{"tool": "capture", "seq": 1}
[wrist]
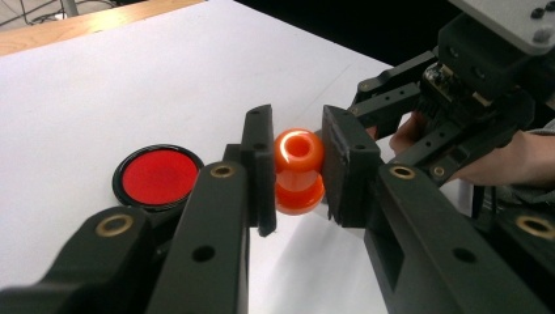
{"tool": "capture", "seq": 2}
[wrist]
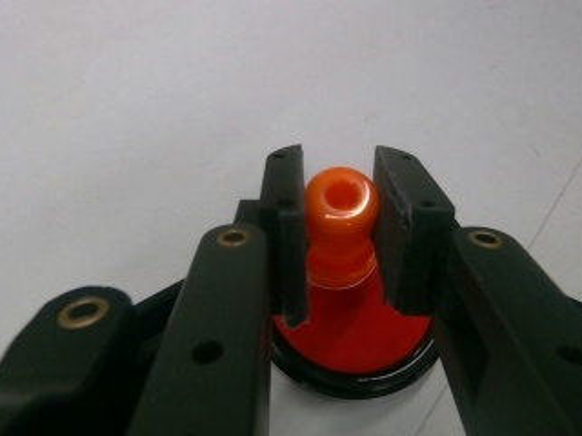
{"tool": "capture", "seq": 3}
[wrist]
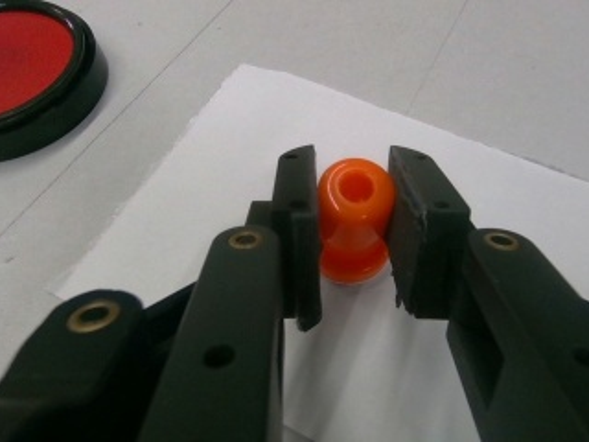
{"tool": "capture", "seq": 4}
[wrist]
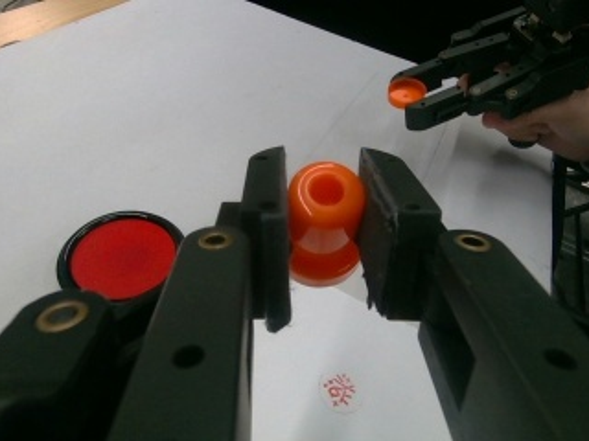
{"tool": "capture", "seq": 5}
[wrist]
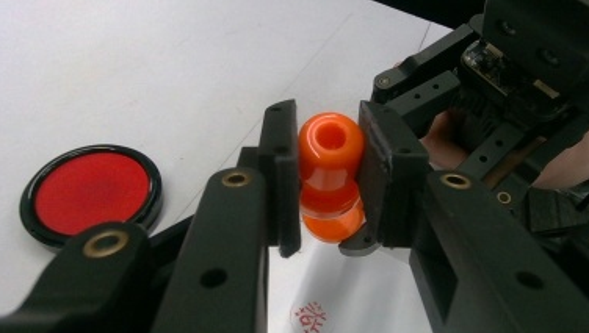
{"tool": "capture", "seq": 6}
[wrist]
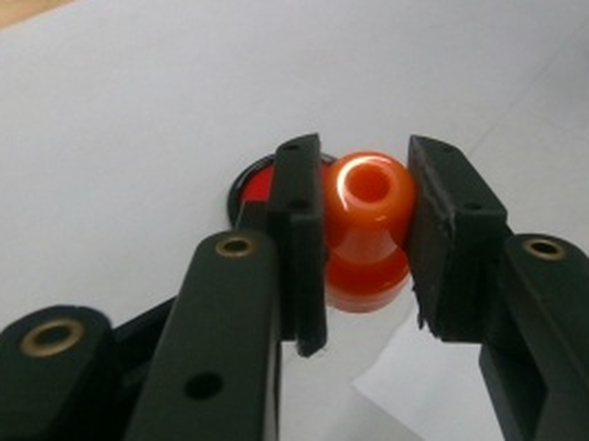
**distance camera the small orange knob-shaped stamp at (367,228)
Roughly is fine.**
It's about 10cm away.

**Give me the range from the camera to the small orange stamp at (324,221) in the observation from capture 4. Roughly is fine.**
Around 10cm.

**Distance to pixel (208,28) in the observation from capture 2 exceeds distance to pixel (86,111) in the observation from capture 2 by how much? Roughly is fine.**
My estimate is 3cm.

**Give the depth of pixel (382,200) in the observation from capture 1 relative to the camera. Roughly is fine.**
Somewhere near 7cm.

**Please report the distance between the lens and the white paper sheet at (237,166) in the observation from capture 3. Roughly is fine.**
Maybe 13cm.

